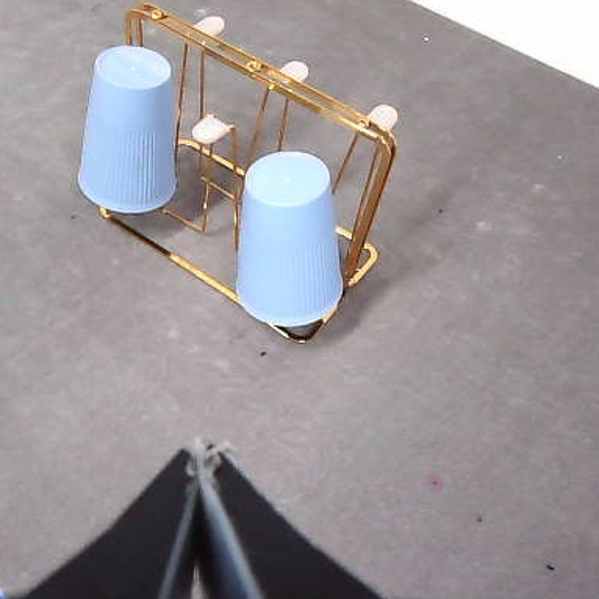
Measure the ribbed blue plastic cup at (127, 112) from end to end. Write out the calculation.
Physical size ≈ 11.9 cm
Endpoints: (127, 46), (127, 211)
Apparent size = 211 - 46 = 165 px
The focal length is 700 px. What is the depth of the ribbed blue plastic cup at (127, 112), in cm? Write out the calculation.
Distance = focal length · physical size / apparent size = 700 · 11.9 / 165 = 50.5 cm
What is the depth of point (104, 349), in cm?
55.0
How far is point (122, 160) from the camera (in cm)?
52.0
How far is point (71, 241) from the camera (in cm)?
60.9
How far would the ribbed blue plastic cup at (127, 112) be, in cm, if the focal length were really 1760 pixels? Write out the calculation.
Distance = focal length · physical size / apparent size = 1760 · 11.9 / 165 = 126.9 cm
